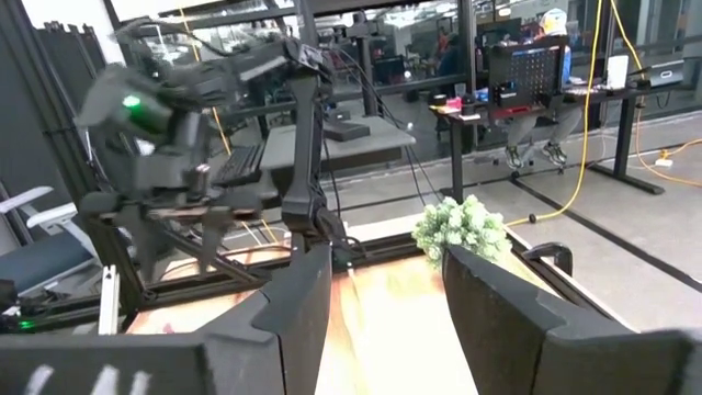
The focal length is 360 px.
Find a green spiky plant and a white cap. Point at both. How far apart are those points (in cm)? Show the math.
Green spiky plant: pixel (456, 224), depth ~ 55.4 cm
White cap: pixel (554, 20), depth ~ 256.7 cm
Difference across the image ~ 184.0 cm
Depth difference = 256.7 - 55.4 = 201.3 cm
Total distance = sqrt(difference across the image**2 + depth difference**2) = sqrt(184.0**2 + 201.3**2) = 272.7 cm
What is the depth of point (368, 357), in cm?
49.1
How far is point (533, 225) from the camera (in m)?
2.389
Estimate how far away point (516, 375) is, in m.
0.066
